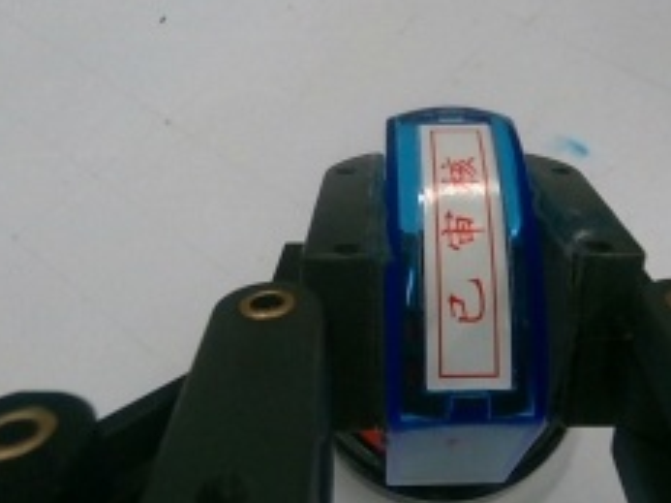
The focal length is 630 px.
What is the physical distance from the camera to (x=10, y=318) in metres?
0.19

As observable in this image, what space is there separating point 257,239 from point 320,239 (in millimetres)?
111

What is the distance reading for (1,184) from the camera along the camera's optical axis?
21.5cm

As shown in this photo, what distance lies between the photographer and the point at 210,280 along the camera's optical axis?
18.9 centimetres

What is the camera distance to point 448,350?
0.09m

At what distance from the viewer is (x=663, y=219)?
0.19m

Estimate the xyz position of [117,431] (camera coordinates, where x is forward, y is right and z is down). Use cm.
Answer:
(7.3, -2.4, 2.0)

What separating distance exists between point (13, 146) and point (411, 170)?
0.17 meters

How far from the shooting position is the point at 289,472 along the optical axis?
0.06 meters

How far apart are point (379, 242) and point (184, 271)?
0.12 metres

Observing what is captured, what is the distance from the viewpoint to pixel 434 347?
0.09 meters

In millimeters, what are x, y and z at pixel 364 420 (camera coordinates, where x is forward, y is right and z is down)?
(88, 4, 23)

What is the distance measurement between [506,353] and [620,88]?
16.9cm

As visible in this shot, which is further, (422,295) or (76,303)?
(76,303)

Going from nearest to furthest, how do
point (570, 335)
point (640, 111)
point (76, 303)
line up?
point (570, 335) < point (76, 303) < point (640, 111)

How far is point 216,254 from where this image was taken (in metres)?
0.19

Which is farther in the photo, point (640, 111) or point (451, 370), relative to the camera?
point (640, 111)
